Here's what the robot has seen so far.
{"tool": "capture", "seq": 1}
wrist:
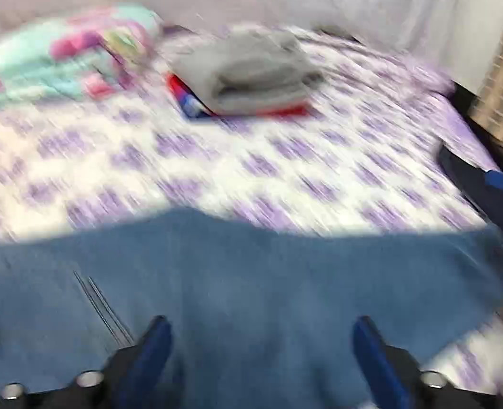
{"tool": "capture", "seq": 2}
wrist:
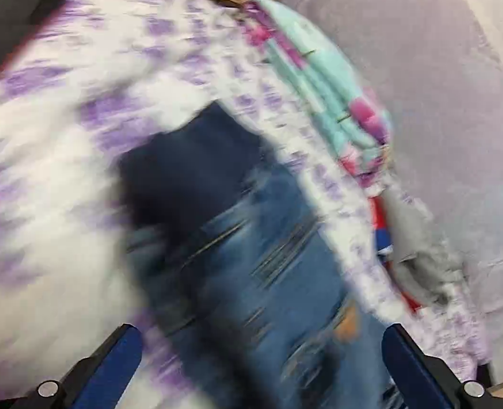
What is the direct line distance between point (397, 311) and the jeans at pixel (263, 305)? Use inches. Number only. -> 17.5
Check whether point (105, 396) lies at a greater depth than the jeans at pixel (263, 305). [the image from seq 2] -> no
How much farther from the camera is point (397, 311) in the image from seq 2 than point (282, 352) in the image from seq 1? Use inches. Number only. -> 11.1
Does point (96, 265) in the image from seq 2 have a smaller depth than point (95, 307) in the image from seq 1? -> yes
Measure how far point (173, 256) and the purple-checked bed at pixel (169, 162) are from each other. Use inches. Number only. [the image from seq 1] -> 6.4
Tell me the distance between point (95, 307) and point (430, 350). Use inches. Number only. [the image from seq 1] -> 9.9
